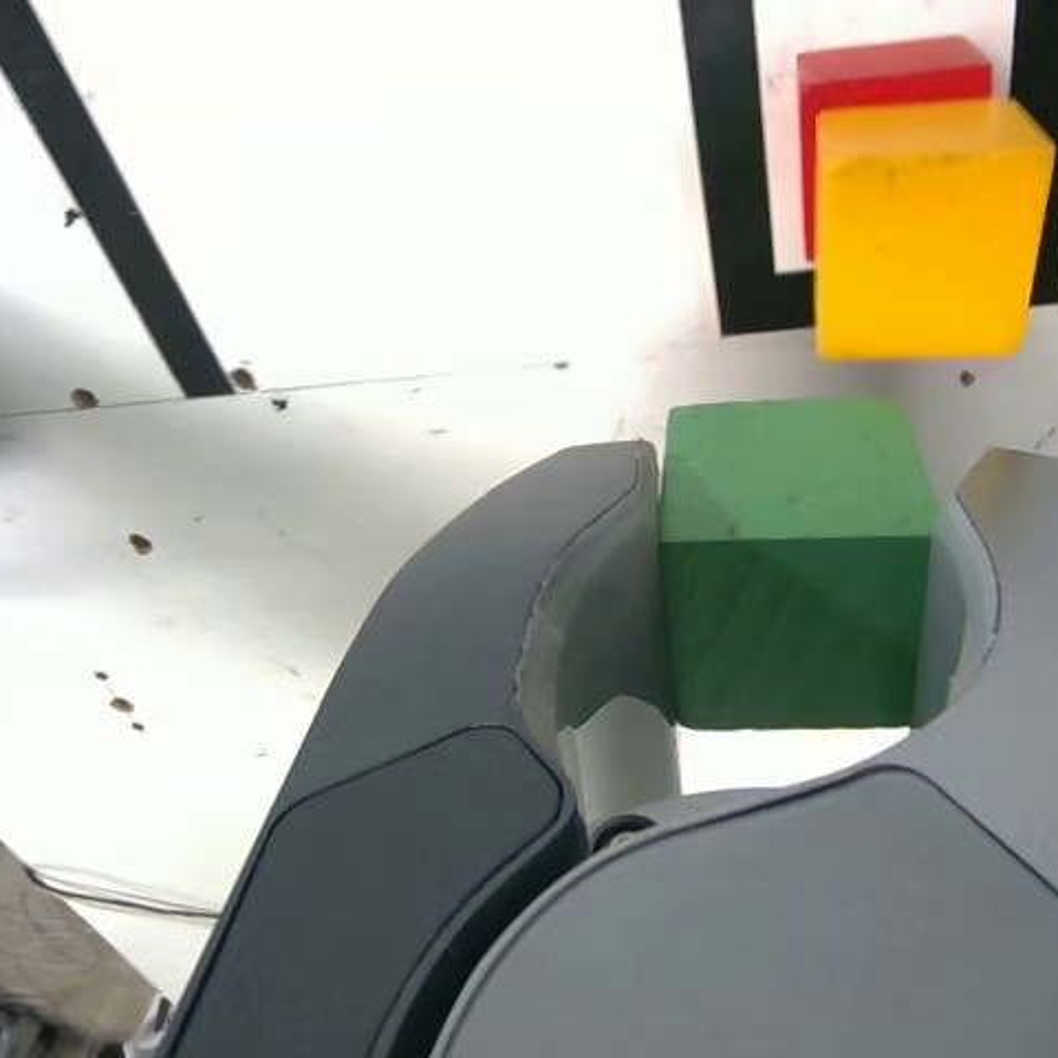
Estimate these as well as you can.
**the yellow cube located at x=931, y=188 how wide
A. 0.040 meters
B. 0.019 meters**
A

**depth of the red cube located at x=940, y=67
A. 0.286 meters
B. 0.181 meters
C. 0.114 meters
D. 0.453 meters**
B

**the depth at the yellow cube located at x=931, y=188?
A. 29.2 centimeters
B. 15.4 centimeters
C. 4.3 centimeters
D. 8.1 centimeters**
B

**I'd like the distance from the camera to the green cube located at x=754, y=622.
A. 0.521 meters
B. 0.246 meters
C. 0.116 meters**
C

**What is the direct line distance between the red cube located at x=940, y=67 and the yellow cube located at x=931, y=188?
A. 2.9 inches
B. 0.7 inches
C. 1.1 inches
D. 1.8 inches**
D

